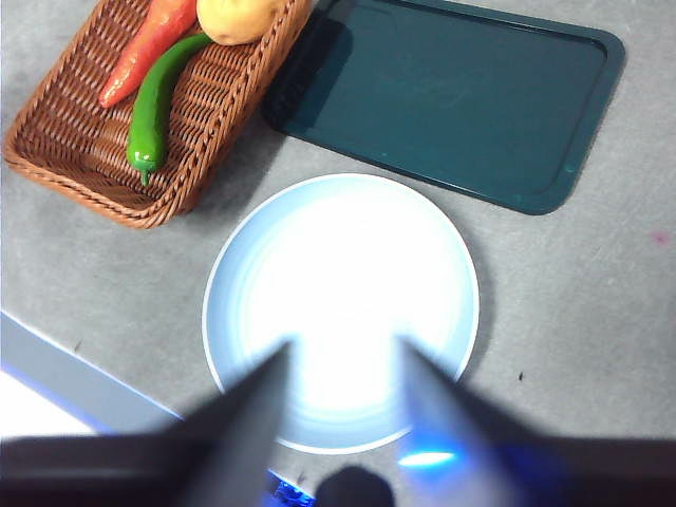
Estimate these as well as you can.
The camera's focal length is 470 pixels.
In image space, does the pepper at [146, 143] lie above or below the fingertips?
The pepper at [146, 143] appears above the fingertips in the image.
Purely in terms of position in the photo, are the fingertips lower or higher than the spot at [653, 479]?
The fingertips are higher in the photo.
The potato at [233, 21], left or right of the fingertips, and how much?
Approximately 95 mm left.
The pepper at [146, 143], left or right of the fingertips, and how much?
Approximately 165 mm left.
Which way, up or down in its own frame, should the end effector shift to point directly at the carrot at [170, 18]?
Shift up.
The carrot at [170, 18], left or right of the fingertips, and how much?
Approximately 159 mm left.
